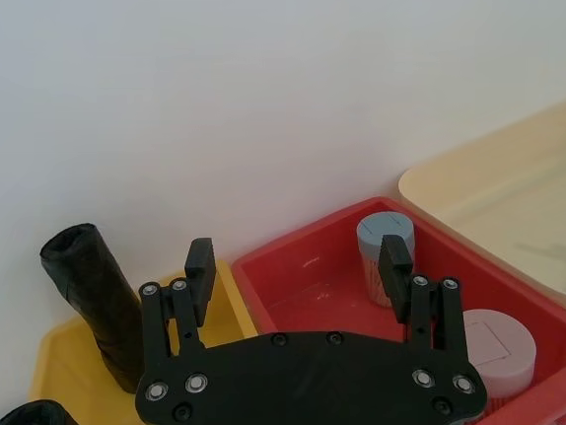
(1) The garbage bag near <94, 296> is how far from the camera? I need it in centimeters.
Solution: 30.7 cm
(2) Measure the straight-line distance from the garbage bag near <94, 296> to the spot at <83, 251>. I need it in centimeters.
Solution: 4.0 cm
(3) Pick the farther one: the spot at <278, 83> or the spot at <493, 108>.
Solution: The spot at <493, 108>
(4) Which is closer: the spot at <453, 204>, the spot at <114, 161>?
Solution: The spot at <114, 161>
(5) Of the spot at <83, 251> and the spot at <411, 21>, which sits deeper in the scene?
Solution: The spot at <411, 21>
